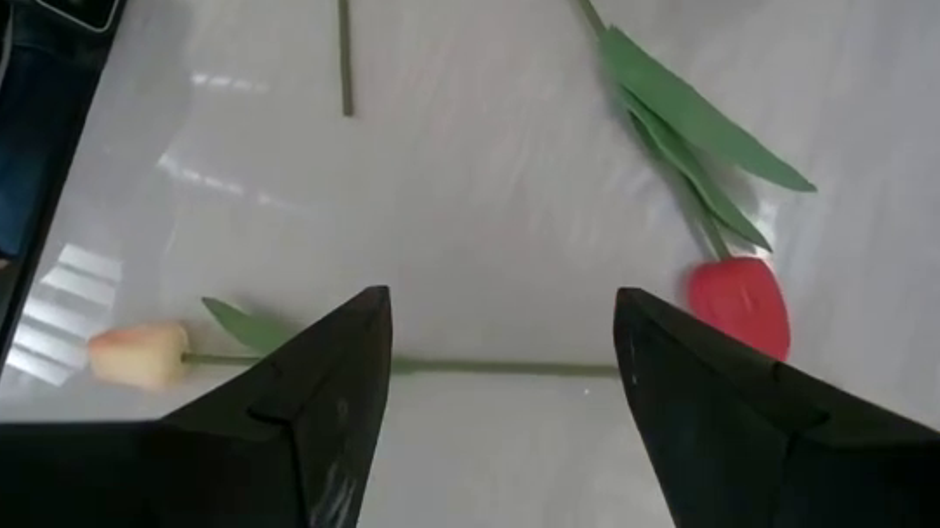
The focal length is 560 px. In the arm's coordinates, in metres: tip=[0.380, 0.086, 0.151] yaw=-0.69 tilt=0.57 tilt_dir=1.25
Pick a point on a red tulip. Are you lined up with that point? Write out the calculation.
Red tulip: at (739, 304)
Spot straight below the gripper: (554, 315)
Gap right in the picture ≈ 0.072 m
Gap up in the picture ≈ 0.004 m
Picture right, in the arm's axes = (cos(yaw), sin(yaw)) = (cos(-0.69), sin(-0.69)) = (0.771, -0.637)
Picture up, in the arm's axes = (-sin(yaw), cos(yaw)) = (0.637, 0.771)
Move = gap right × picture right + gap up × picture up = 0.072 × (0.771, -0.637) + 0.004 × (0.637, 0.771) = (0.058, -0.043) m
Target = tip + move = (0.380, 0.086) + (0.058, -0.043) = (0.438, 0.043) m
Distance to move = √(0.058² + (-0.043)²) = 0.072 m
Lined up (within 0.02 m)? 0.072 ≥ 0.02, so no
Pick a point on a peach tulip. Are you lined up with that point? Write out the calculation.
Peach tulip: at (136, 355)
Spot straight below the gripper: (554, 315)
Gap right in the picture ≈ -0.197 m
Gap up in the picture ≈ -0.021 m
Picture right, in the arm's axes = (cos(yaw), sin(yaw)) = (cos(-0.69), sin(-0.69)) = (0.771, -0.637)
Picture up, in the arm's axes = (-sin(yaw), cos(yaw)) = (0.637, 0.771)
Move = gap right × picture right + gap up × picture up = -0.197 × (0.771, -0.637) + (-0.021) × (0.637, 0.771) = (-0.165, 0.109) m
Target = tip + move = (0.380, 0.086) + (-0.165, 0.109) = (0.215, 0.195) m
Distance to move = √((-0.165)² + 0.109²) = 0.198 m
Lined up (within 0.02 m)? 0.198 ≥ 0.02, so no
